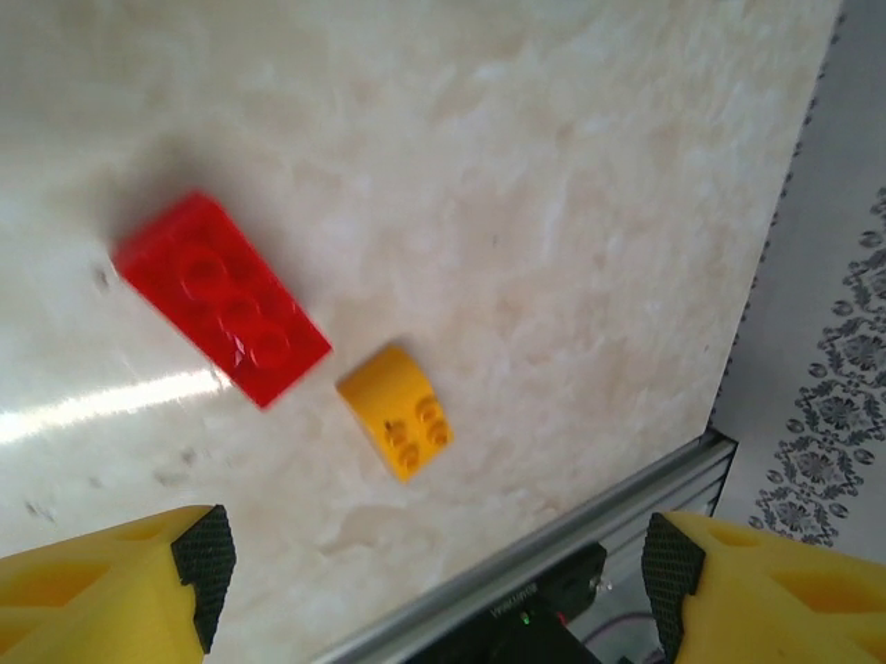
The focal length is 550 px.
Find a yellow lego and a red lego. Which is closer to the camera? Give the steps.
Yellow lego: at (396, 410), depth ≈ 22.2 cm
Red lego: at (222, 298), depth ≈ 15.8 cm
Depths: 15.8 < 22.2
Closer: red lego
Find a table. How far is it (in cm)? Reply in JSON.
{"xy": [554, 208], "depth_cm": 26.0}
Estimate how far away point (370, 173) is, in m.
0.196
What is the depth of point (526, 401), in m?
0.306
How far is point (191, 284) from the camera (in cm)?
15.1
